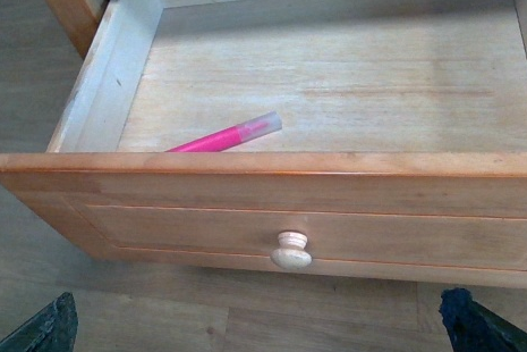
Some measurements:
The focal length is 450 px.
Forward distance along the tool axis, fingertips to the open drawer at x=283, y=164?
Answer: 12.7 cm
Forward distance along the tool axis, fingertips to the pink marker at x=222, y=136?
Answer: 26.7 cm
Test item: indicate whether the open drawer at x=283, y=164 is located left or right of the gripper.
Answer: Right
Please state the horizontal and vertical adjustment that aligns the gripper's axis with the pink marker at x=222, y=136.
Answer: Left: 0.3 cm and down: 6.7 cm
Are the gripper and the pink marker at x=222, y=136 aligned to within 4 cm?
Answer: No
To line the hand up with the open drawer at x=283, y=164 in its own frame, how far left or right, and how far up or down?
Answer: Right: 2.5 cm and down: 2.5 cm
